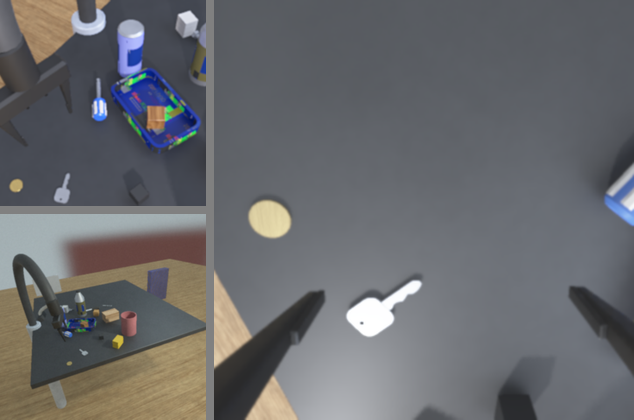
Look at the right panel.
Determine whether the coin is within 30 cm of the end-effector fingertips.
Yes
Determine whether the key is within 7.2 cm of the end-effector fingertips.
No
